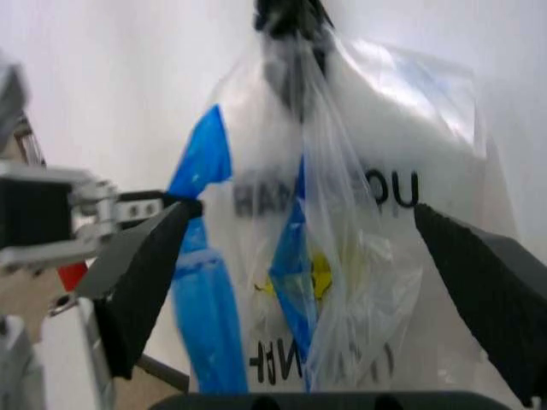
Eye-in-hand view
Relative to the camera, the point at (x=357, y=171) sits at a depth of 28.7 centimetres.
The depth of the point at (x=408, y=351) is 31.7 centimetres.
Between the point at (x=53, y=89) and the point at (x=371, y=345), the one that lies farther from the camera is the point at (x=53, y=89).
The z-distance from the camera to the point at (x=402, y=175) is 26.5 centimetres.
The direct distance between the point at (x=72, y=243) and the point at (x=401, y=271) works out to 28.7 centimetres.
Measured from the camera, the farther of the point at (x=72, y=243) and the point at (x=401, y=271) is the point at (x=401, y=271).
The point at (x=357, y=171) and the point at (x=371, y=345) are 15.0 centimetres apart.
